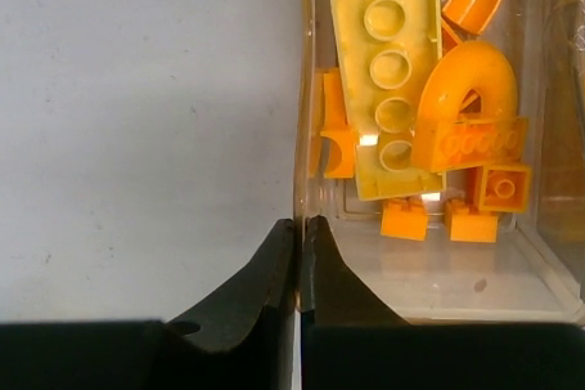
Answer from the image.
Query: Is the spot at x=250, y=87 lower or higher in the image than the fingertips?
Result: higher
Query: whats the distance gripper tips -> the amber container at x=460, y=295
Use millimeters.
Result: 80
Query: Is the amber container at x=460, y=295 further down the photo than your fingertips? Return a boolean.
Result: true
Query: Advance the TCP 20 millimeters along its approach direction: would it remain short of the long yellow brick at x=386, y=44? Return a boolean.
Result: true
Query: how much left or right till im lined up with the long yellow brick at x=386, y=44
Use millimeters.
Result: right by 24
